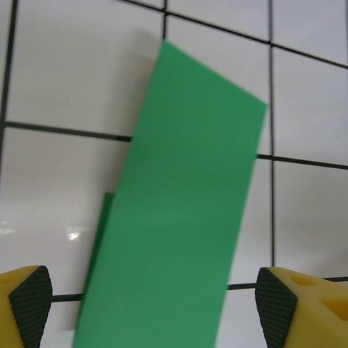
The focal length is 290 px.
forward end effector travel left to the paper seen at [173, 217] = 4 in.
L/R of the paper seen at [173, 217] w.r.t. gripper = Right.
